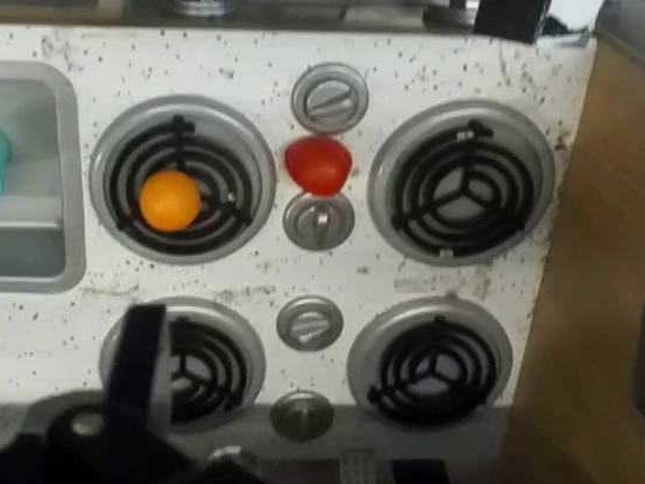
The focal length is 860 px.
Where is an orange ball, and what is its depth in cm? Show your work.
Pixel: (170, 191)
Edge pixels: (169, 170), (169, 231)
Size in the image = 231 − 170 = 61 px
Real size ≈ 4.3 cm
Distance = focal length × real size / size in the image = 860 × 4.3 / 61 = 60.6 cm
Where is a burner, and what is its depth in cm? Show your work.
Pixel: (463, 173)
Edge pixels: (371, 183), (551, 183)
Size in the image = 551 − 371 = 180 px
Real size ≈ 12.9 cm
Distance = focal length × real size / size in the image = 860 × 12.9 / 180 = 61.6 cm
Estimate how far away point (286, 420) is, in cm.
73.6
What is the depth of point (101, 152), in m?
0.621
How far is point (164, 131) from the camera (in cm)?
61.2
